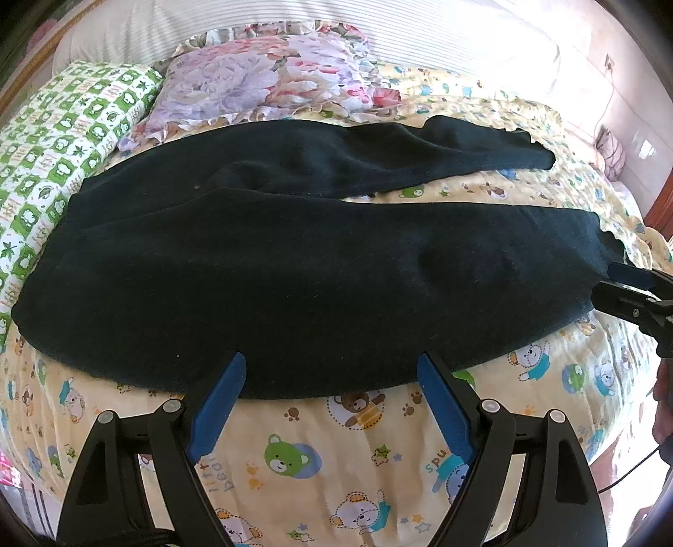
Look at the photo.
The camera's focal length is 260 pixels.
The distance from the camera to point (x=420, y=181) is 22.8 centimeters.
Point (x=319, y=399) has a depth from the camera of 12.8 centimeters.
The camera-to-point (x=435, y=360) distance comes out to 9.9 centimeters.
